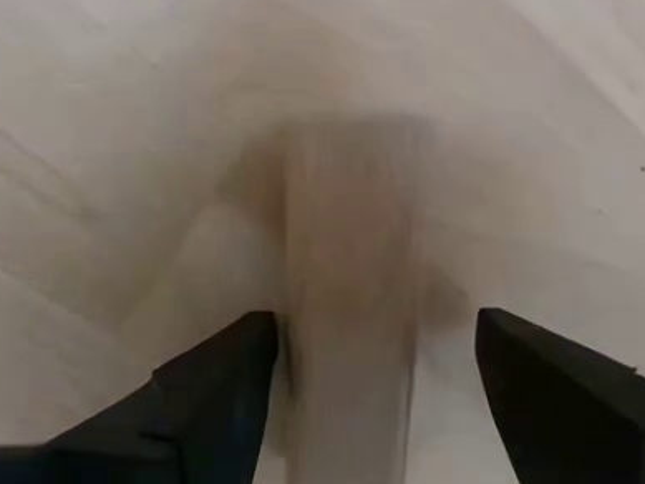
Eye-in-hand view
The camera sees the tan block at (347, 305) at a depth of 103 mm.
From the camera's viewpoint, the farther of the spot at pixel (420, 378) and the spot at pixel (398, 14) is the spot at pixel (420, 378).
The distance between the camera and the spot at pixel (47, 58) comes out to 90 mm.
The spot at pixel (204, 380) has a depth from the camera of 73 mm.
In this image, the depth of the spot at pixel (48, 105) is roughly 92 mm.
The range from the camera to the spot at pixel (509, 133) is 105 mm.
